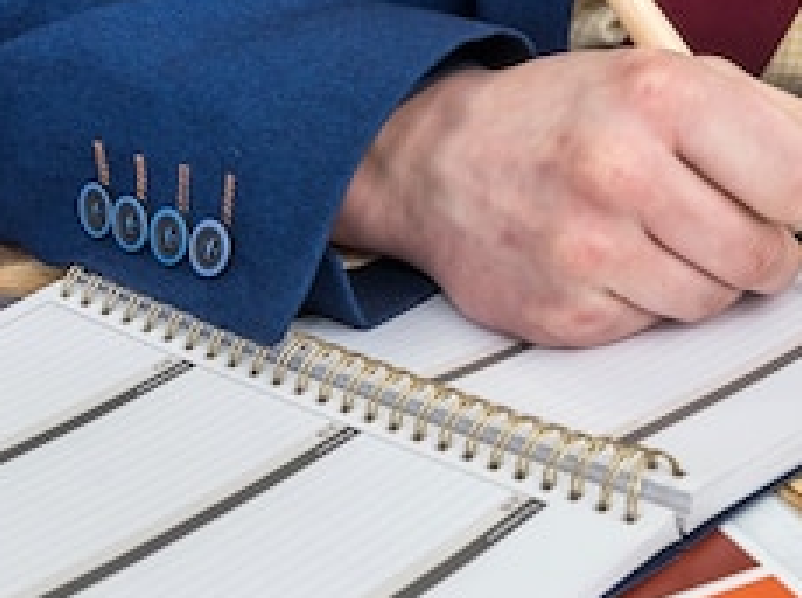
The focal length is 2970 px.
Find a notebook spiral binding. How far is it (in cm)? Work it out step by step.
Pixel: (397, 396)
Opposite edges: (61, 292), (677, 473)
Apparent size = √((677 − 61)² + (473 − 292)²) = 642 px
Actual size ≈ 17.6 cm
Depth = focal length × actual size ÷ apparent size = 2970 × 17.6 ÷ 642 = 81.4 cm
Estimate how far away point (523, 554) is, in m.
0.76
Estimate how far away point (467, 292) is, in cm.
89.4
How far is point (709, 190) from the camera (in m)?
0.88
